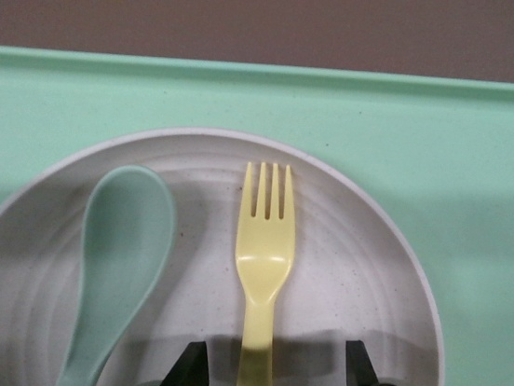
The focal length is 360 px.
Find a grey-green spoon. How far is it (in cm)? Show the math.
Location: (128, 223)
Edge pixels: (104, 365), (140, 166)
Size in the image = √((140 − 104)² + (365 − 166)²) = 202 px
True size ≈ 8.7 cm
Depth = focal length × true size ÷ size in the image = 360 × 8.7 ÷ 202 = 15.5 cm
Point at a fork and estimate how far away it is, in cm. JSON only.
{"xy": [265, 238], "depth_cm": 15.9}
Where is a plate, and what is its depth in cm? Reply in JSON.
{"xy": [357, 284], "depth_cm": 17.2}
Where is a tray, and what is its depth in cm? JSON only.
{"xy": [480, 168], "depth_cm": 17.6}
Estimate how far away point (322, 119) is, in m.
0.170
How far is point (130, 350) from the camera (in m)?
0.166
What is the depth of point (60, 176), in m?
0.146
